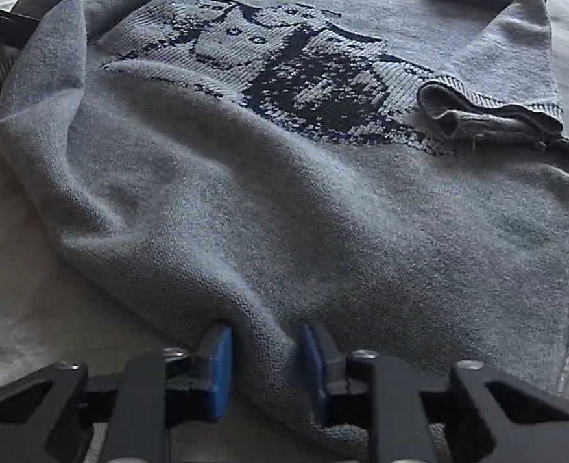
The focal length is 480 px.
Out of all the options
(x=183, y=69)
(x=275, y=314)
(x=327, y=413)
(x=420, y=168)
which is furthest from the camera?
(x=183, y=69)

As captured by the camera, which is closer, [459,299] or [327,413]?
[327,413]

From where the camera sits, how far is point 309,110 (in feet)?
0.821

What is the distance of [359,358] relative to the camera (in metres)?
0.097

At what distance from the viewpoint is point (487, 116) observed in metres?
0.217

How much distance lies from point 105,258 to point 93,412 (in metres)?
0.090

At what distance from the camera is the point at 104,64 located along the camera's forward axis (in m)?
0.296

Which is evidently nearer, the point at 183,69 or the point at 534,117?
the point at 534,117

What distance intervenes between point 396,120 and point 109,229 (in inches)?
5.86

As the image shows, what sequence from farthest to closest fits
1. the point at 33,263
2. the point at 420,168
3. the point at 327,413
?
the point at 420,168 > the point at 33,263 > the point at 327,413

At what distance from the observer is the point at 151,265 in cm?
15.1

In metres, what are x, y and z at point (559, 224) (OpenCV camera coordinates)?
(0.123, -0.002, 0.191)

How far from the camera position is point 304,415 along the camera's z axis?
0.413 ft

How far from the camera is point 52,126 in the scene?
8.25 inches

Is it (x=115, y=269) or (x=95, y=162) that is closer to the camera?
(x=115, y=269)

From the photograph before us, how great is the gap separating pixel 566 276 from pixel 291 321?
4.58 inches

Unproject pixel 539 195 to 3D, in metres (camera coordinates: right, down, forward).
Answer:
(0.120, -0.016, 0.204)

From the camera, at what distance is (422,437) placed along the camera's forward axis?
65 mm

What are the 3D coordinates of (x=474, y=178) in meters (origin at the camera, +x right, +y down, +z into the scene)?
(0.088, -0.024, 0.211)

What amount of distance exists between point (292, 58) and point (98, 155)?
13.7cm

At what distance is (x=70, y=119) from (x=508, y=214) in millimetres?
221

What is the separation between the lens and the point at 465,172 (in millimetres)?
213

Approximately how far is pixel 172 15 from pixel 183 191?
22.3 centimetres
